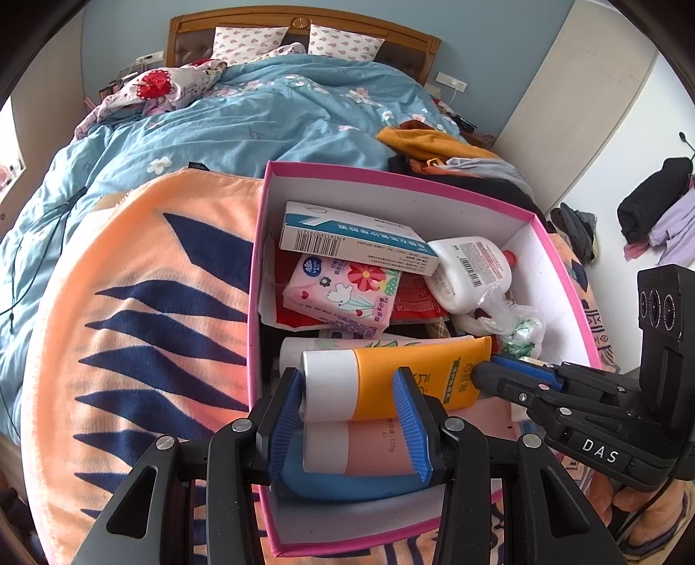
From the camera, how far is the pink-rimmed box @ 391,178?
20.4 cm
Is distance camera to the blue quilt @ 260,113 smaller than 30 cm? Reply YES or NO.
NO
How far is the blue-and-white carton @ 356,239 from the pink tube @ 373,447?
13.3 cm
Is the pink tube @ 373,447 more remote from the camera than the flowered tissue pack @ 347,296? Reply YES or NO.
NO
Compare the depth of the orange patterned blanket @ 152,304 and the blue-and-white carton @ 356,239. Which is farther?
The orange patterned blanket
